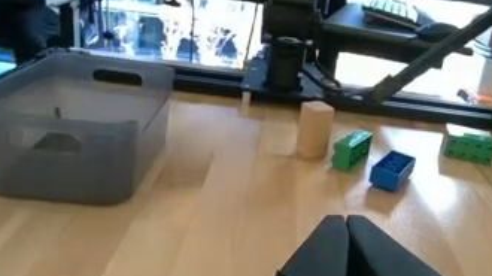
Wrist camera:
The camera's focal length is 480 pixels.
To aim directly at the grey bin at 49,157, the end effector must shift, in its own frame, down.
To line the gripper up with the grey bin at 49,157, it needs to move 23.1 centimeters left.
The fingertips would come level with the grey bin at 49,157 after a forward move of 29.6 centimeters.
